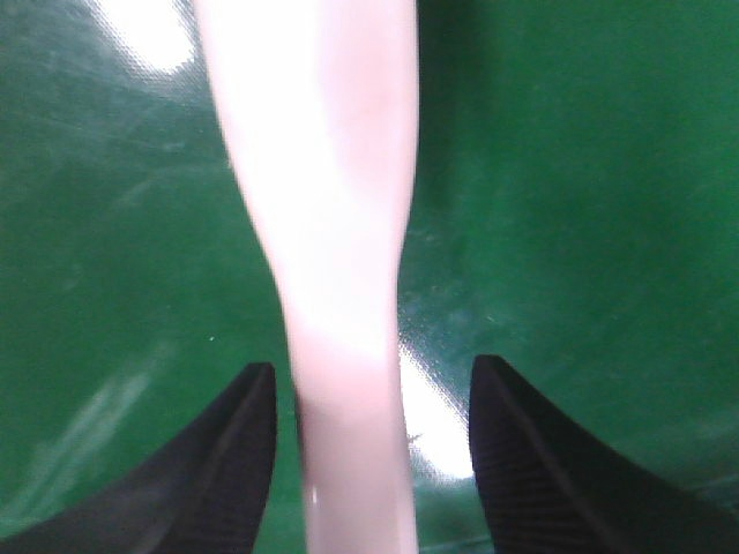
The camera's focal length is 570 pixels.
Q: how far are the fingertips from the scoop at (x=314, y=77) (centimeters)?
6.6 cm
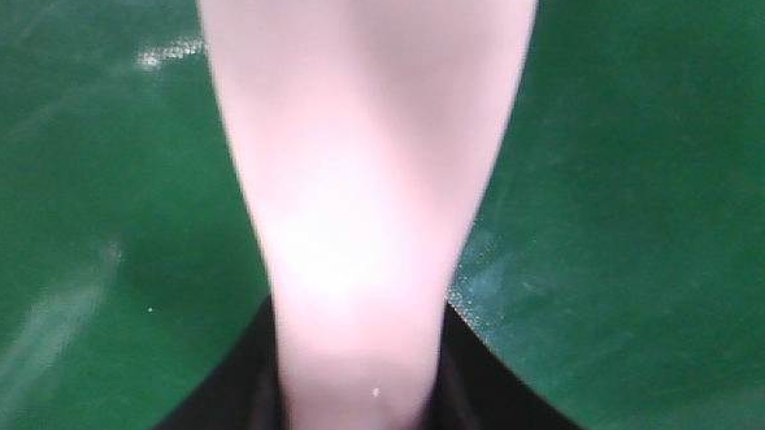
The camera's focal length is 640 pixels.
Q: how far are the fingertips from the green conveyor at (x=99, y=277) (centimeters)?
7.3 cm
